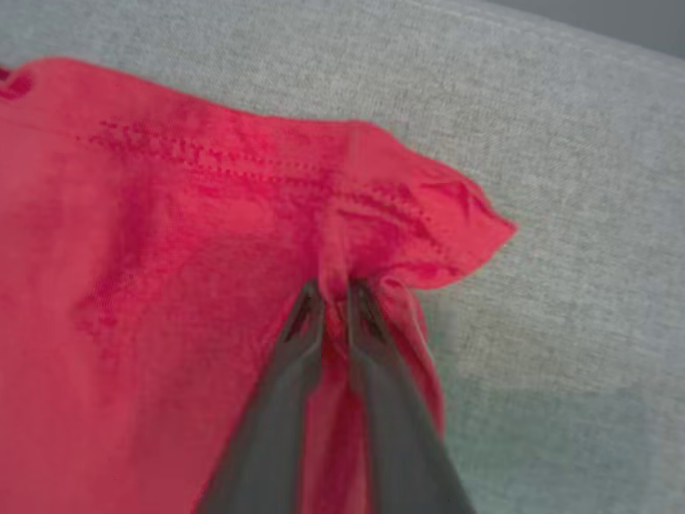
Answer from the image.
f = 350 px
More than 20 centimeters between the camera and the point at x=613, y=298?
No
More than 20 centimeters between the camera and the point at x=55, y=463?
No
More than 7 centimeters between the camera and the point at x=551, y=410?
Yes
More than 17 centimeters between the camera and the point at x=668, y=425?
No
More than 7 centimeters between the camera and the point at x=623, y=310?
Yes
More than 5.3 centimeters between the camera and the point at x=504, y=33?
Yes
